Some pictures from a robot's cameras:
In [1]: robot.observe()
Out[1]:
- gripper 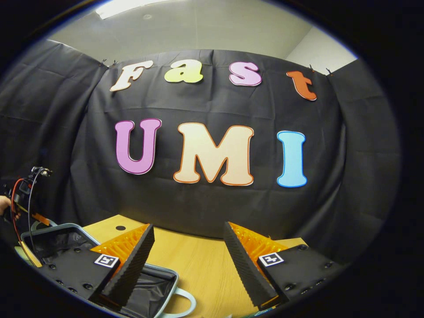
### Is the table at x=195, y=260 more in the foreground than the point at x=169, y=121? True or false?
True

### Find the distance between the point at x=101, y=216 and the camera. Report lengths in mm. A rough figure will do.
Around 666 mm

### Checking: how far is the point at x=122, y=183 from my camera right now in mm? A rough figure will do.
Around 659 mm

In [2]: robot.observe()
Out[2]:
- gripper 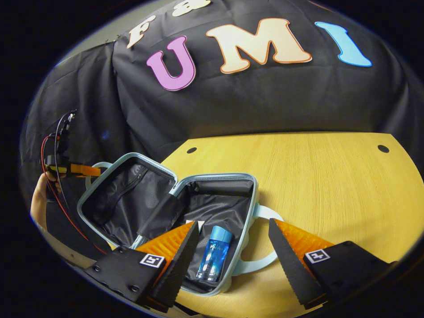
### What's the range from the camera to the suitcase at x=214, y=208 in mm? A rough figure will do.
Around 356 mm

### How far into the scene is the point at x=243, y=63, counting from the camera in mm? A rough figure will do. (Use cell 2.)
Around 455 mm

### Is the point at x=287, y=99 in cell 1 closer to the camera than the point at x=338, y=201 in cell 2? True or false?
False

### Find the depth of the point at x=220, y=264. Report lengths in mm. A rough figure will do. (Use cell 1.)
Around 428 mm

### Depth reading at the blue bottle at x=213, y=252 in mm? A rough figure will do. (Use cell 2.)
Around 220 mm

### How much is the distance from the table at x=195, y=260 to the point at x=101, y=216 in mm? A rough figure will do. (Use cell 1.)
Around 729 mm

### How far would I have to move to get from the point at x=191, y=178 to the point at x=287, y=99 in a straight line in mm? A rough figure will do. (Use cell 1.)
Around 742 mm

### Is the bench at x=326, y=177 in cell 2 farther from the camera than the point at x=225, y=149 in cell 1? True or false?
False

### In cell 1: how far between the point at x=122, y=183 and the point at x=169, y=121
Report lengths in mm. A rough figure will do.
Around 466 mm

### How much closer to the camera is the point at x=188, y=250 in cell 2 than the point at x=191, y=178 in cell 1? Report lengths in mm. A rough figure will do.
548 mm

